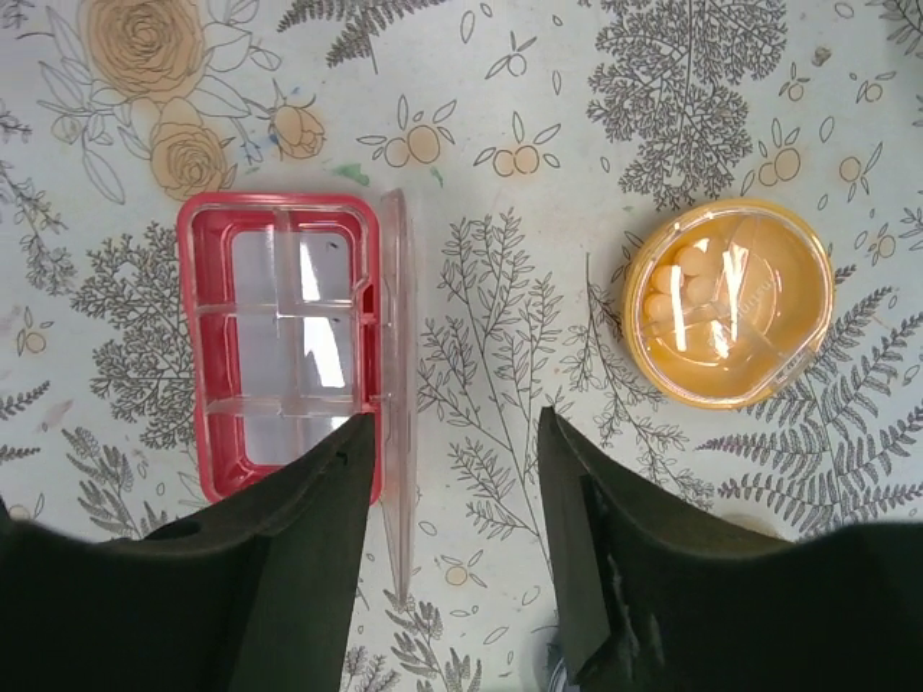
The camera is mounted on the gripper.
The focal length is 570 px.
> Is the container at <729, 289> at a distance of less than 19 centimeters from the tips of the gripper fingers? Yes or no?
Yes.
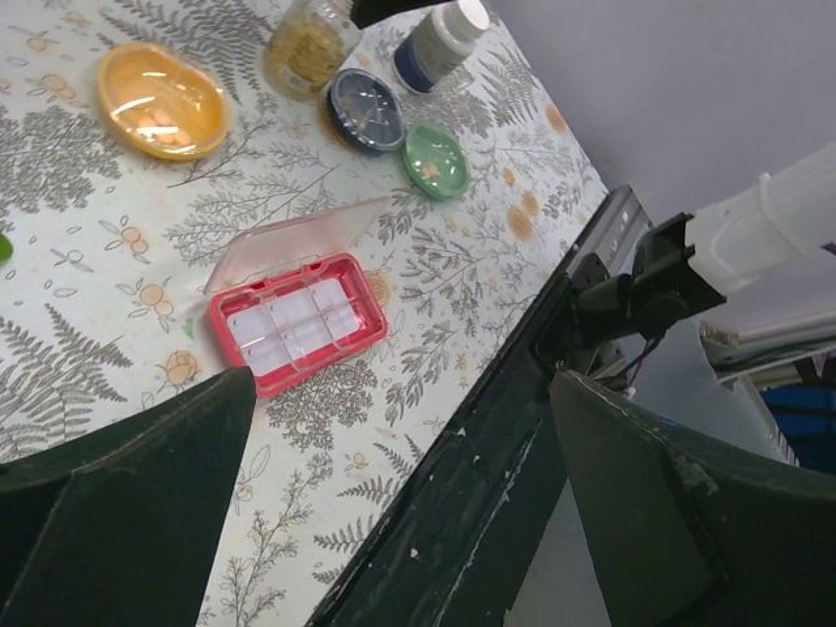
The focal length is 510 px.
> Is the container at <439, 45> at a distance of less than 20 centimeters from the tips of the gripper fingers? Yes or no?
No.
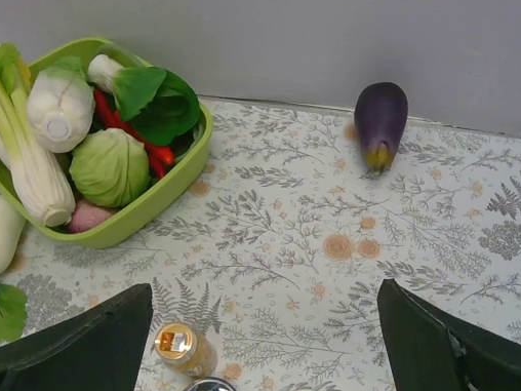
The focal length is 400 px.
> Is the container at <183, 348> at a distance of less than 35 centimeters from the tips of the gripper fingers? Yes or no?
Yes.
